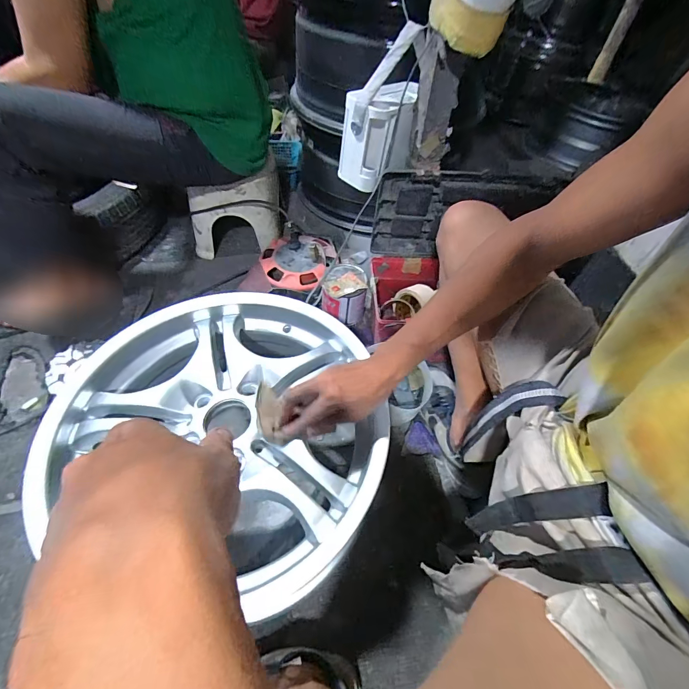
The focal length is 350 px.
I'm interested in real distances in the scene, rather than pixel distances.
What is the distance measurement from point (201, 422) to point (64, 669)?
1.507 feet

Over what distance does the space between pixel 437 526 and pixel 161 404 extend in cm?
47.5

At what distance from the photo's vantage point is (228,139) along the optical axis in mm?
684

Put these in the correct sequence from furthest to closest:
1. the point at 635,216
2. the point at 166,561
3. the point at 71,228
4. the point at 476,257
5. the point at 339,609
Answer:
the point at 71,228 → the point at 339,609 → the point at 476,257 → the point at 635,216 → the point at 166,561

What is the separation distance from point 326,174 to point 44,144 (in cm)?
63.2

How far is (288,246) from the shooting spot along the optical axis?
0.88m

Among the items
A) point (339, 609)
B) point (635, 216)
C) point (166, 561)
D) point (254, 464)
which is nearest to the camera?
point (166, 561)

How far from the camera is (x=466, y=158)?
1281 millimetres

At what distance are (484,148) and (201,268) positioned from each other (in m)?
1.14

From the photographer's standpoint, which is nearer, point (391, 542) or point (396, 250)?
point (391, 542)

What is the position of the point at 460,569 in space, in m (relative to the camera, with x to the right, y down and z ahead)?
(0.121, 0.233, 0.380)

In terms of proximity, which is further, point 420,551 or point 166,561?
point 420,551

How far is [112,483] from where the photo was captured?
125 millimetres

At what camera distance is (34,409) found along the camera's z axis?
705 millimetres

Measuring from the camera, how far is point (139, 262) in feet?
3.03

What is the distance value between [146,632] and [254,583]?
1.281 ft

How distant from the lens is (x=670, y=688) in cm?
22.0

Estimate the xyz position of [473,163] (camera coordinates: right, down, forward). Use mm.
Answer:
(502, -708, 1312)

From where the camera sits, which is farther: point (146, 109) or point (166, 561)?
point (146, 109)

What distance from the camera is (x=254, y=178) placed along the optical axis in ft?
2.66

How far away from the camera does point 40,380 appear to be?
72.9cm

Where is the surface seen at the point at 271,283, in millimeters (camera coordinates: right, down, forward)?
(-174, -150, 831)

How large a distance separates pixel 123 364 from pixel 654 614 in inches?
26.50
